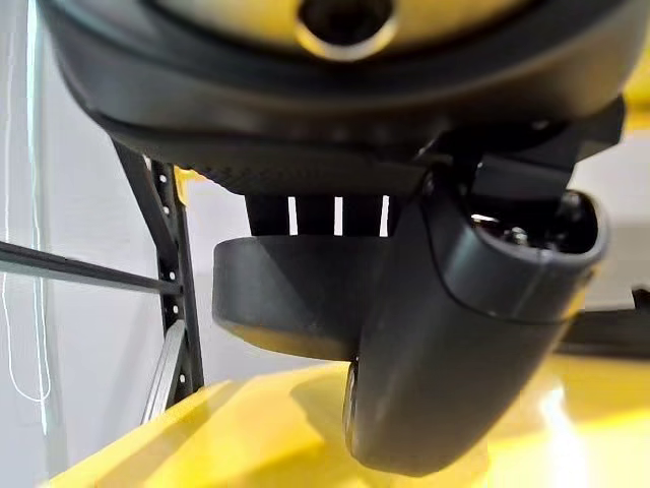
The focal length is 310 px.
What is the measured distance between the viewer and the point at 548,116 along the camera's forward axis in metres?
0.05

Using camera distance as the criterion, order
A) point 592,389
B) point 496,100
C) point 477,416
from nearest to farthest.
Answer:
point 496,100 < point 477,416 < point 592,389

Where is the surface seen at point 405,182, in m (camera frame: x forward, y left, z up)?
(0.069, -0.015, 0.016)

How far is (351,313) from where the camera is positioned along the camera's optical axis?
0.279 ft

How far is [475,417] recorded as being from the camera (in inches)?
2.95

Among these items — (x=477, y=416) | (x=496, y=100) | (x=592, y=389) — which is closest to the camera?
(x=496, y=100)

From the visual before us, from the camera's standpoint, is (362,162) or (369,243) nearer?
(362,162)

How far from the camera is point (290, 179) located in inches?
2.92

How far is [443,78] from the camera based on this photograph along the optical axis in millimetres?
48

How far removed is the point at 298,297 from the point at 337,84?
0.190 ft

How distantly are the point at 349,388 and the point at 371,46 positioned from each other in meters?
0.09

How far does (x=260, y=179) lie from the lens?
7.7 centimetres

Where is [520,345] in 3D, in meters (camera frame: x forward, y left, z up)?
(0.062, -0.036, -0.018)

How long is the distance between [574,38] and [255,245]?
3.32 inches

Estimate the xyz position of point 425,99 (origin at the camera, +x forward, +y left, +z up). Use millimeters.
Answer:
(50, -14, 25)

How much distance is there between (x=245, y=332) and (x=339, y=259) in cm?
3.8

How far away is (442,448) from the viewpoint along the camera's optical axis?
84 mm

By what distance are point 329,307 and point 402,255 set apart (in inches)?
1.20

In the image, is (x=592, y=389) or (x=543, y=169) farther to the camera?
(x=592, y=389)

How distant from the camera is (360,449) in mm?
94

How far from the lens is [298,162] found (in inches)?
2.48

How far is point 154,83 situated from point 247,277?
56 mm

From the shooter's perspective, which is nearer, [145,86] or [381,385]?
[145,86]
